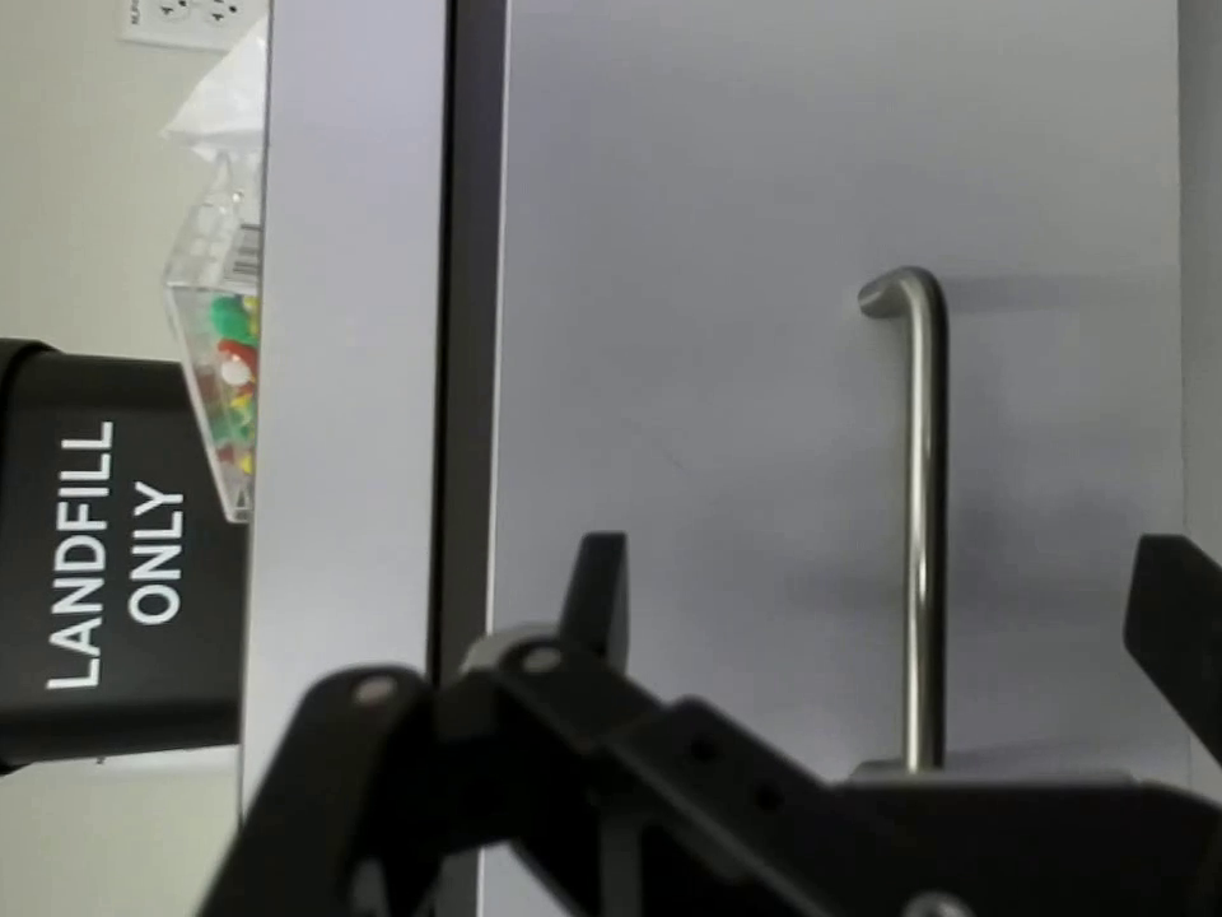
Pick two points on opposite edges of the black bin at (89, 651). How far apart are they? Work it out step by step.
Actual span: about 17.3 cm
Opposite edges: (81, 757), (107, 357)
Apparent span = sqrt((107 - 81)^2 + (757 - 357)^2) = 401 px
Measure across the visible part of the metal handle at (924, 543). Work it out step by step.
Actual span: about 8.9 cm
Opposite edges: (898, 269), (945, 751)
Apparent span = sqrt((945 - 898)^2 + (751 - 269)^2) = 484 px
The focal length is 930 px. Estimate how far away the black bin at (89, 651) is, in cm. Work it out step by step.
Depth = focal length * actual span / apparent span = 930 * 17.3 / 401 = 40.1 cm
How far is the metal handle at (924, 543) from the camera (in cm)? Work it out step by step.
Depth = focal length * actual span / apparent span = 930 * 8.9 / 484 = 17.1 cm
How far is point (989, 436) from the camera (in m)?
0.201
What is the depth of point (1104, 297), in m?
0.208
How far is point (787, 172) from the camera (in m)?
0.195
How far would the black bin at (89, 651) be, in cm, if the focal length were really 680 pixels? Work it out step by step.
Depth = focal length * actual span / apparent span = 680 * 17.3 / 401 = 29.3 cm
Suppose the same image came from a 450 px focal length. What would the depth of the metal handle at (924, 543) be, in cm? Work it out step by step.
Depth = focal length * actual span / apparent span = 450 * 8.9 / 484 = 8.3 cm
